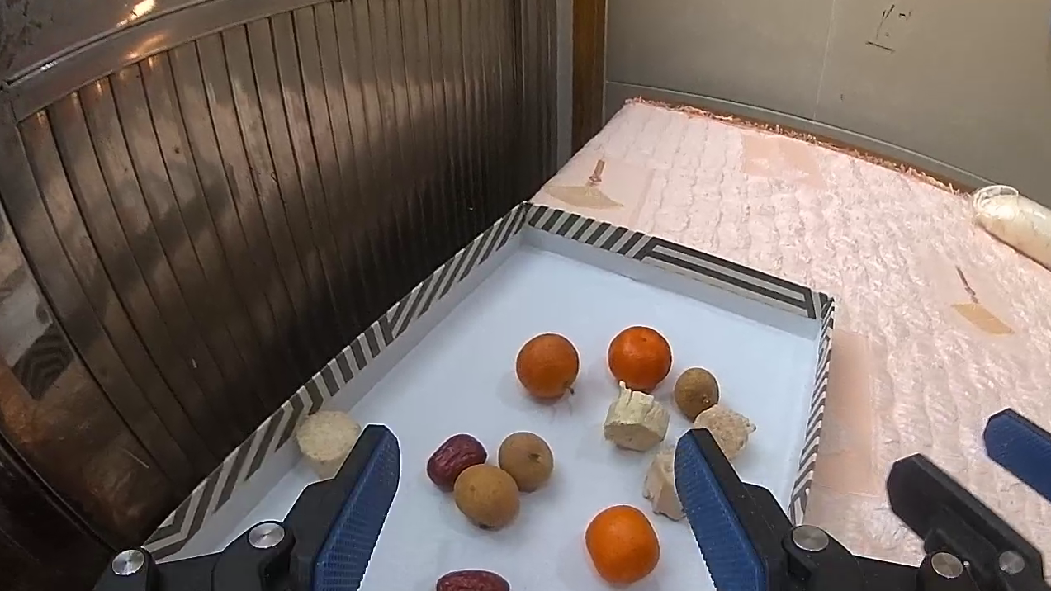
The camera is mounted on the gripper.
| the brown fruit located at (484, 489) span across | 1.1 inches |
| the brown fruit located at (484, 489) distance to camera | 7.8 inches |
